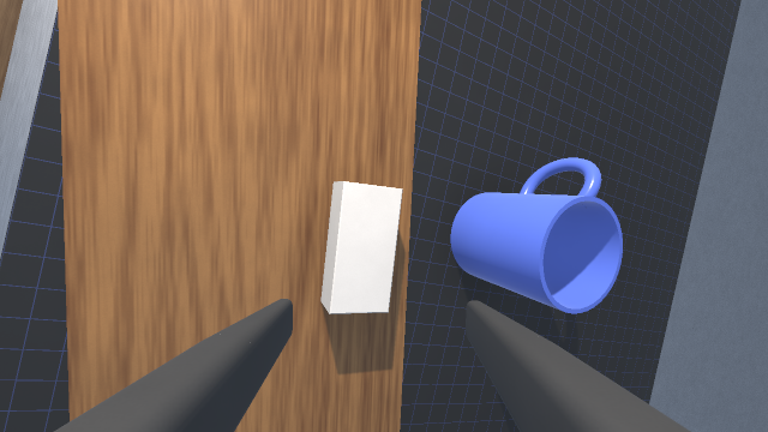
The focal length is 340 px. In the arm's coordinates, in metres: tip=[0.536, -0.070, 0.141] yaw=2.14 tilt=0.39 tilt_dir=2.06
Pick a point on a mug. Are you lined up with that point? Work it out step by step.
Mug: at (520, 234)
Spot straight below the gripper: (341, 280)
Error right in the picture ≈ 0.104 m
Error up in the picture ≈ 0.032 m
Picture right, in the arm's axes = (cos(yaw), sin(yaw)) = (cos(2.14), sin(2.14)) = (-0.539, 0.842)
Picture up, in the arm's axes = (-sin(yaw), cos(yaw)) = (-0.842, -0.539)
Move = error right × picture right + error up × picture up = 0.104 × (-0.539, 0.842) + 0.032 × (-0.842, -0.539) = (-0.083, 0.070) m
New position = tip + move = (0.536, -0.070) + (-0.083, 0.070) = (0.453, 0.000) m
Length of the move = √((-0.083)² + 0.070²) = 0.109 m
Lined up (within 0.02 m)? 0.109 ≥ 0.02, so no
